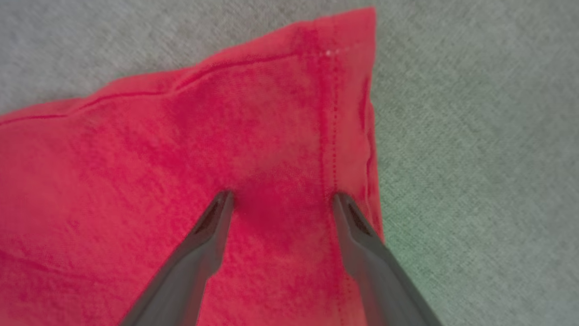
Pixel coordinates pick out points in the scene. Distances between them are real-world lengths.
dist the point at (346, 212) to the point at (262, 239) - 0.042 metres.
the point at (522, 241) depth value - 0.123 metres.
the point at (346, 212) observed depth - 0.094 metres.
